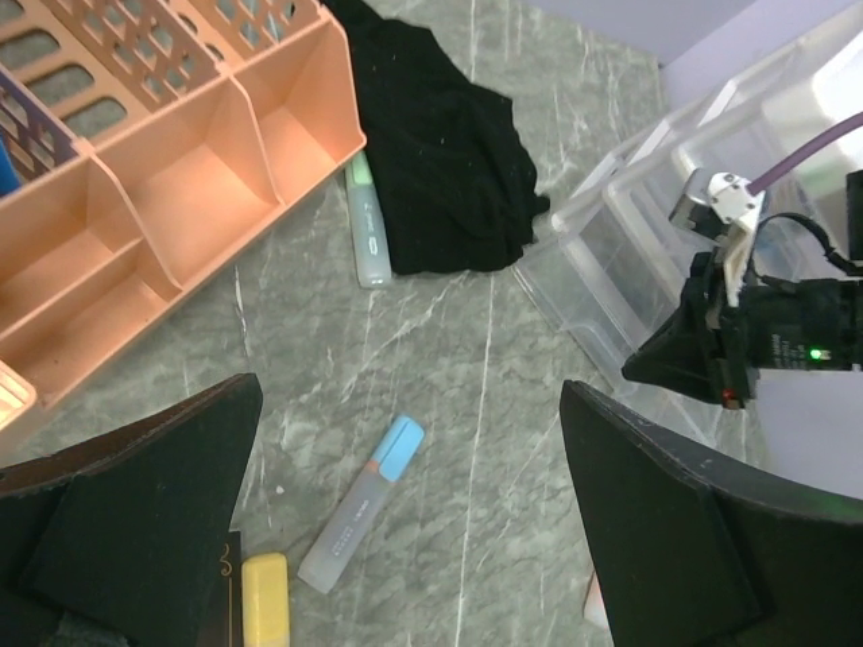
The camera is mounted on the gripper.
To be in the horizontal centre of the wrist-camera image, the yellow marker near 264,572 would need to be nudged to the right.
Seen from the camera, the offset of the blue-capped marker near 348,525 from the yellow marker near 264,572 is 4.0 centimeters to the right, 1.3 centimeters up and 3.4 centimeters forward.
